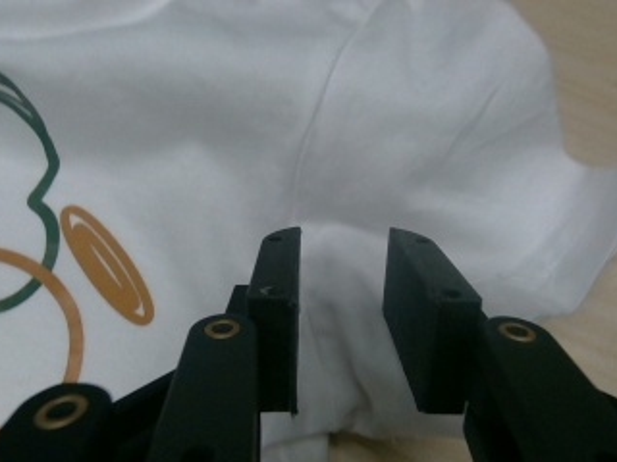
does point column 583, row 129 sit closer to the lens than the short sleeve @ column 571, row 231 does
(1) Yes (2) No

2

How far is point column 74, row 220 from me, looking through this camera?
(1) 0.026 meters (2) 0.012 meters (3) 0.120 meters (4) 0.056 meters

3

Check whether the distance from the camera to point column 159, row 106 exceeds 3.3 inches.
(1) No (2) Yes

2

